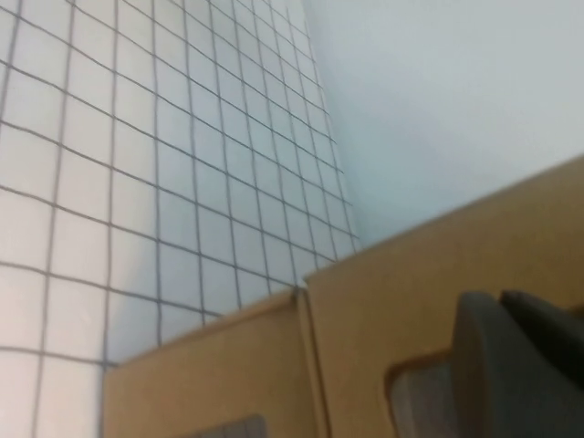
Am I right that the spot at pixel <309, 312> is closer to the camera than the spot at pixel <241, 126>, or not? (Y/N) Answer: Y
is the spot at pixel <205, 401> behind the spot at pixel <473, 99> depth-wise
(Y/N) Answer: N
Which is further into the scene, the spot at pixel <336, 377> or the spot at pixel <393, 104>? Answer: The spot at pixel <393, 104>
Quick one: depth of the spot at pixel <500, 47> (centimetres)? Answer: 65.9cm
Find the real distance, not the image one, between the spot at pixel <500, 47> and the spot at pixel <473, 99>. In centimetres, please. Answer: 6.7cm
